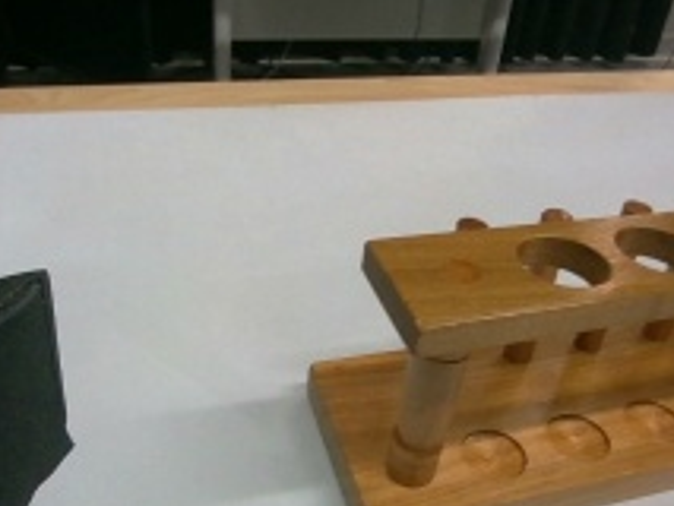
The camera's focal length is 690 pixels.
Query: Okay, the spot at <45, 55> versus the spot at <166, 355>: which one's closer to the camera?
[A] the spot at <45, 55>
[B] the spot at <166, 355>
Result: [B] the spot at <166, 355>
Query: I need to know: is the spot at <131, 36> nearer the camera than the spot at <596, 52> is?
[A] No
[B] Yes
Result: [B] Yes
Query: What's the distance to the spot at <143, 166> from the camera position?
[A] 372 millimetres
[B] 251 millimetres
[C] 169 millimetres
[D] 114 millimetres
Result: [A] 372 millimetres
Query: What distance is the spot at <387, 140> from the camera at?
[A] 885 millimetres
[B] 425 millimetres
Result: [B] 425 millimetres
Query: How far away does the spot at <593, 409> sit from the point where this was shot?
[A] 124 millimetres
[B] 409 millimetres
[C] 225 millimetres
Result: [C] 225 millimetres
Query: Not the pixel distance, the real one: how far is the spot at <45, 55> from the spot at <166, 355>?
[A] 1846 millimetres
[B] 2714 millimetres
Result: [A] 1846 millimetres
